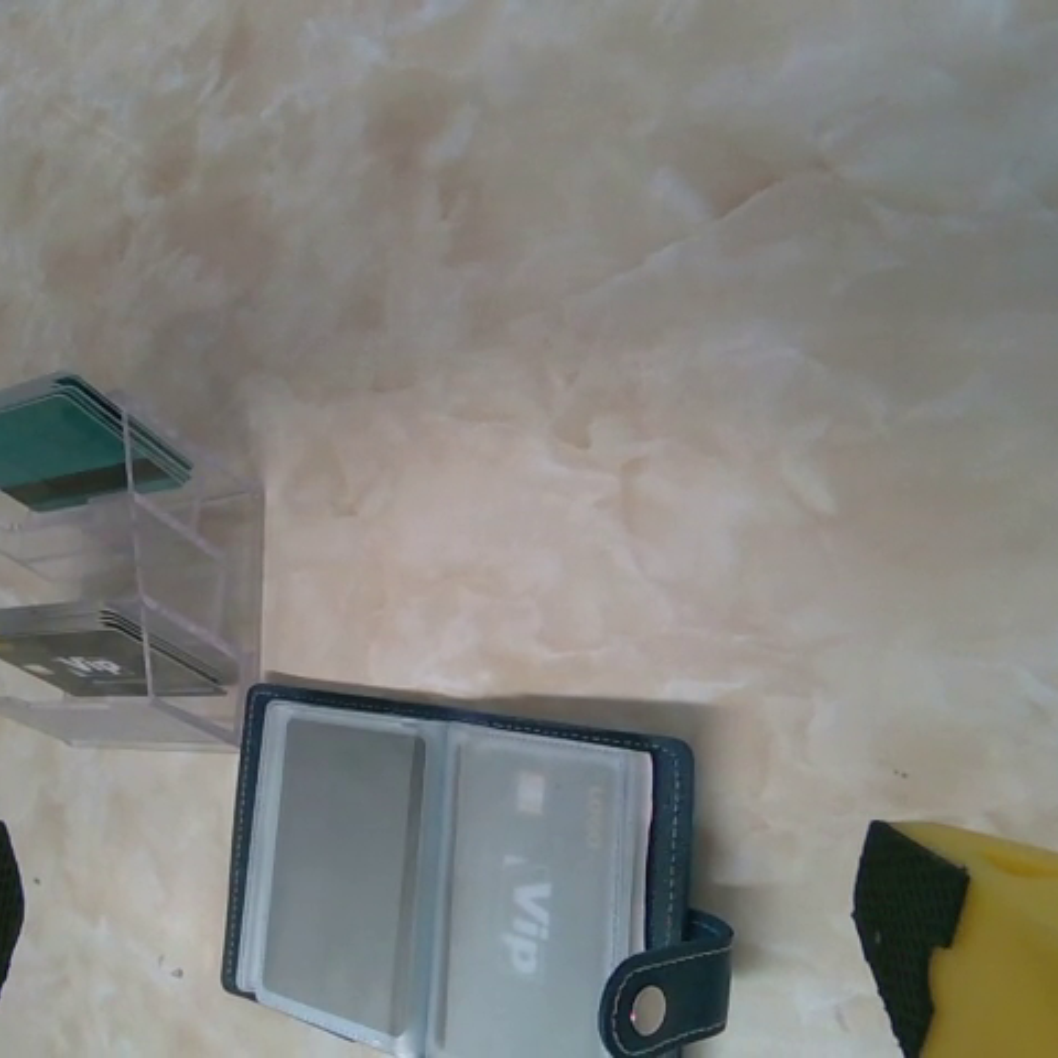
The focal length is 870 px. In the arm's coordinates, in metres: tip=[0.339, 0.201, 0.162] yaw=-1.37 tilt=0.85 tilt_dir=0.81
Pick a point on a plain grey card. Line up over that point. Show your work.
Plain grey card: at (349, 871)
Spot straight below the gripper: (766, 786)
Gap right in the image ~ -0.122 m
Gap up in the image ~ -0.029 m
Image right, in the arm's axes = (cos(yaw), sin(yaw)) = (cos(-1.37), sin(-1.37)) = (0.199, -0.980)
Image up, in the arm's axes = (-sin(yaw), cos(yaw)) = (0.980, 0.199)
Move = gap right * image right + gap up * image up = -0.122 * (0.199, -0.980) + (-0.029) * (0.980, 0.199) = (-0.053, 0.114) m
Goal = tip + move = (0.339, 0.201) + (-0.053, 0.114) = (0.286, 0.315) m
Length of the move = sqrt((-0.053)**2 + 0.114**2) = 0.126 m
Lined up before the move (within 0.02 m)? 0.126 >= 0.02, so no
